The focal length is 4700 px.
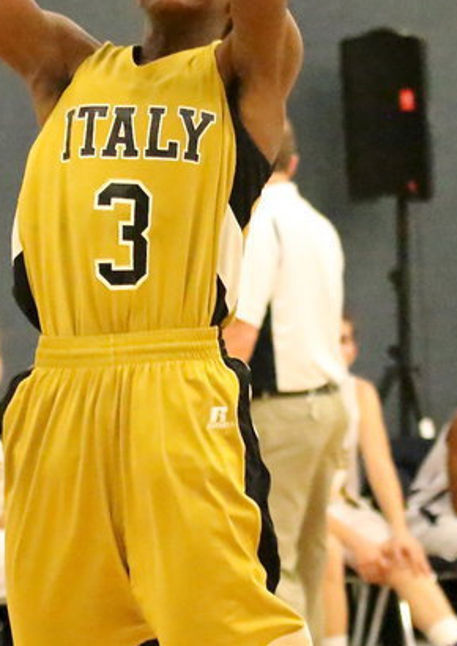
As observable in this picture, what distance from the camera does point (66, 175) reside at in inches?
291

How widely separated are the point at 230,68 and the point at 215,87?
77mm

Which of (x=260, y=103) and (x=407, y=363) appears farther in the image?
(x=407, y=363)

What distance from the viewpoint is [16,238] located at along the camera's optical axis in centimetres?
760

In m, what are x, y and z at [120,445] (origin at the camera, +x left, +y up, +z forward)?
(0.17, -0.19, 7.22)

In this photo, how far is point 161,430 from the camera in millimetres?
7160

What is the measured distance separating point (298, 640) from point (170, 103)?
87cm

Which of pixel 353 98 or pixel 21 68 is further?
pixel 353 98

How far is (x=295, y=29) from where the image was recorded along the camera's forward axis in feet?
24.9

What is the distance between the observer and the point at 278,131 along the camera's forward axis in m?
7.54

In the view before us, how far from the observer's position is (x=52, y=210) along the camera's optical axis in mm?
7386

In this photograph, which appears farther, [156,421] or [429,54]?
[429,54]

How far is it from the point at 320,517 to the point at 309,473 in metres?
0.22

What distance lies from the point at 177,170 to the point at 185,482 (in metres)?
0.51

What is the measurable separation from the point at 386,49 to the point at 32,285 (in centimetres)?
1296

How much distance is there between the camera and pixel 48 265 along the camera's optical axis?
742 centimetres

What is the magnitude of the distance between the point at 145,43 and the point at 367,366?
1309cm

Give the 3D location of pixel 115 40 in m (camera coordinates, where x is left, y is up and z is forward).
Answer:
(0.49, 1.23, 20.49)

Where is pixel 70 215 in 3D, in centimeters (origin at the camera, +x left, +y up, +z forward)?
(25, 17, 734)

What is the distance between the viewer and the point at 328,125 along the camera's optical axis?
69.2 feet

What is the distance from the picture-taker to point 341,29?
2114 centimetres
